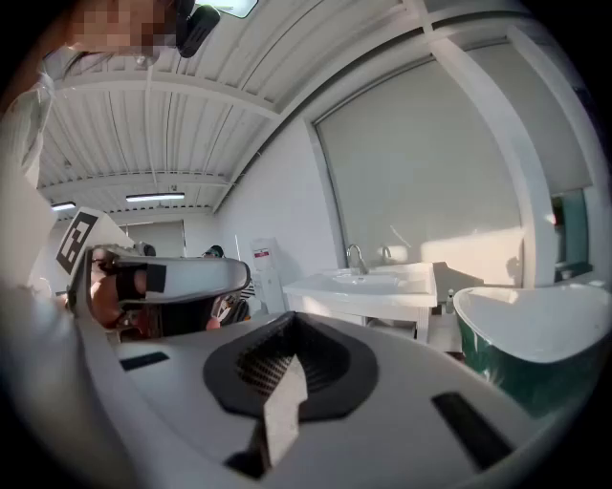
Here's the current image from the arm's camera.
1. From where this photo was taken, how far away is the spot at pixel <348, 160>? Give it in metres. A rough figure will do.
1.2 metres.
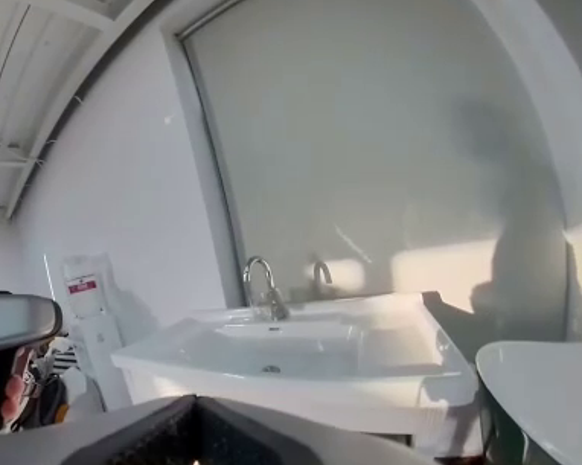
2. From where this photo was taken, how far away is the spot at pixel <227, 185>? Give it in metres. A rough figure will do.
1.1 metres.
